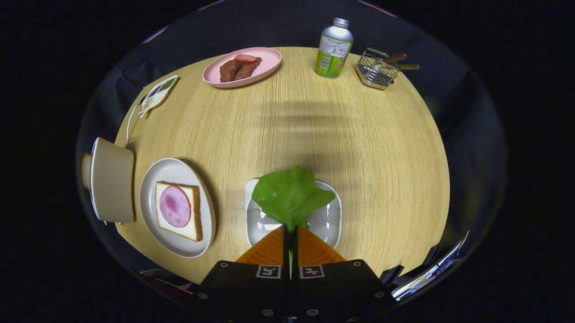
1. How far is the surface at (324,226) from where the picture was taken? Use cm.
roughly 21 cm
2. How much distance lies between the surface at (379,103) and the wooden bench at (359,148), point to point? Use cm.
roughly 16 cm
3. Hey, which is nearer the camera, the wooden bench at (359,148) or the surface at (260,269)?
the surface at (260,269)
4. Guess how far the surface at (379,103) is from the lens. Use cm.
roughly 27 cm
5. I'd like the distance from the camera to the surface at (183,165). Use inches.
roughly 8 in
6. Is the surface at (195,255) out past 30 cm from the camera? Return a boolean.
false
